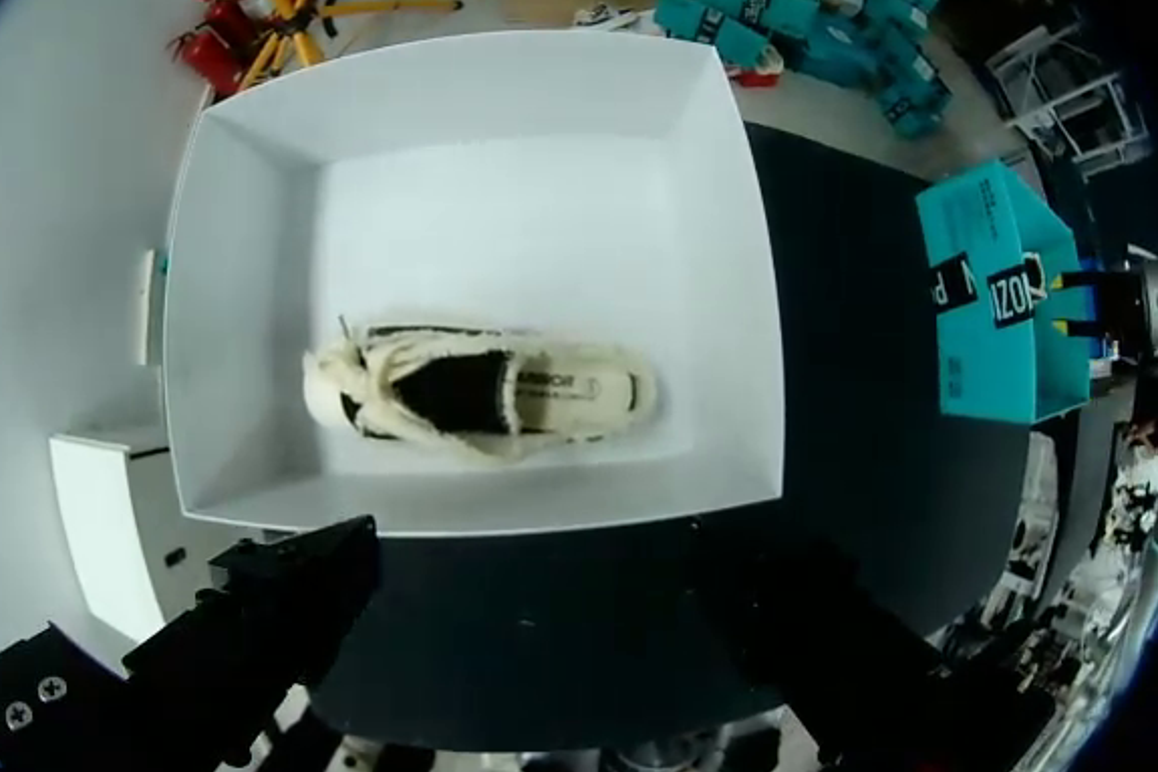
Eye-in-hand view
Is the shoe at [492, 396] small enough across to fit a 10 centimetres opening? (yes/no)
yes
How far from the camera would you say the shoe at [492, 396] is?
It's roughly 0.277 metres from the lens.
